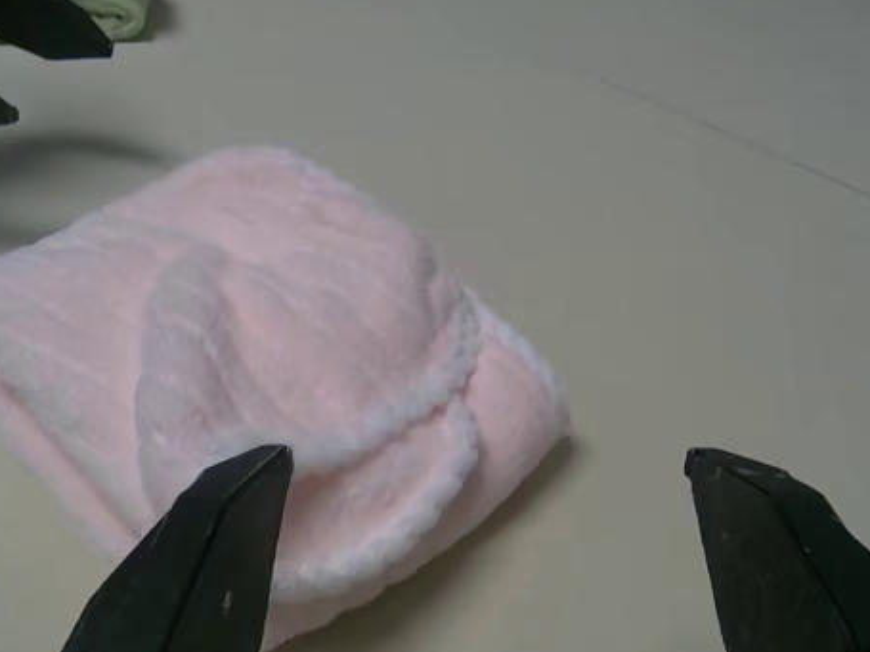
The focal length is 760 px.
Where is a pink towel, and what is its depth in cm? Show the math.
Position in the image: (245, 304)
Edges: (77, 516), (408, 229)
Span in pixels = √((408 − 77)² + (516 − 229)²) = 438 px
Actual span ≈ 12.6 cm
Distance = focal length × actual span ÷ span in pixels = 760 × 12.6 ÷ 438 = 21.9 cm
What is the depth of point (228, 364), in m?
0.186
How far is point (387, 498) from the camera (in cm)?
18.0
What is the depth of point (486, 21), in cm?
53.5
